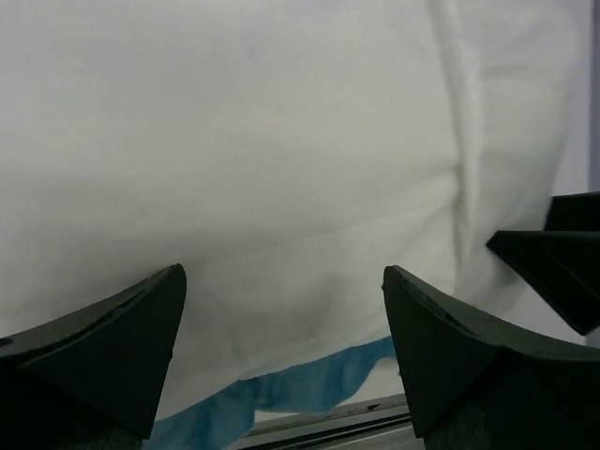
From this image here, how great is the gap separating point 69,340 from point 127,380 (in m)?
0.029

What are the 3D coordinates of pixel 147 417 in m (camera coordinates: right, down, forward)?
(-0.046, 0.059, 0.114)

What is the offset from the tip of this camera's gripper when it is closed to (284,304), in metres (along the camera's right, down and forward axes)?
(-0.001, 0.021, 0.035)

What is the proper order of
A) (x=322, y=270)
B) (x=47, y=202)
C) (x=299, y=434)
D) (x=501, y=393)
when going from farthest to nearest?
(x=299, y=434)
(x=322, y=270)
(x=47, y=202)
(x=501, y=393)

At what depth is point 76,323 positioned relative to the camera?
0.292 feet

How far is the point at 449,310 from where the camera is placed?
3.76 inches

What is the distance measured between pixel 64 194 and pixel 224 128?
67 mm

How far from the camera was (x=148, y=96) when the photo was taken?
15.0cm

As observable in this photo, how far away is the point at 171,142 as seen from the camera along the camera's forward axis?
0.500 feet

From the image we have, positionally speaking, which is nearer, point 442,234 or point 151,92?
point 151,92

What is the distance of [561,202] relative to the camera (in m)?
0.304

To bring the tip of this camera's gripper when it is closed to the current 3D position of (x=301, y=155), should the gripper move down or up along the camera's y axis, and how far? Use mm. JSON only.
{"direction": "up", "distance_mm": 52}

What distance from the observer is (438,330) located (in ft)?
0.306

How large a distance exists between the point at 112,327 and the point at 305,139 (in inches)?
4.69

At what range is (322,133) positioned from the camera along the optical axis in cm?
18.2

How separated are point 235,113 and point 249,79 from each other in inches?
0.70

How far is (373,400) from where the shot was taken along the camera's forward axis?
0.429m

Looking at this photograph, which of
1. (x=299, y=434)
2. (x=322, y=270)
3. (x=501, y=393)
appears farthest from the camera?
(x=299, y=434)

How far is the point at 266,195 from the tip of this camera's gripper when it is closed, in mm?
39

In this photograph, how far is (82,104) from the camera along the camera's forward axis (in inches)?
5.49

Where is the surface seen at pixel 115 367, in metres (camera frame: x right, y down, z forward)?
(-0.046, 0.036, 0.095)

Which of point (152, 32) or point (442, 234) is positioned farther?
point (442, 234)

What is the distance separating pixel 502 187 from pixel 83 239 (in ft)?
0.792

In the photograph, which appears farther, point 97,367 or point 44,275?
point 44,275

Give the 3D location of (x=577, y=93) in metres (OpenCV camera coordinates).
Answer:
(0.501, -0.240, 0.656)

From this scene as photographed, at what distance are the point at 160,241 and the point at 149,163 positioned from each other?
3.2cm

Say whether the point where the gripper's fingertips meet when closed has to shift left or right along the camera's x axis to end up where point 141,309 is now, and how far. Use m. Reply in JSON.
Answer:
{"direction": "left", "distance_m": 0.041}
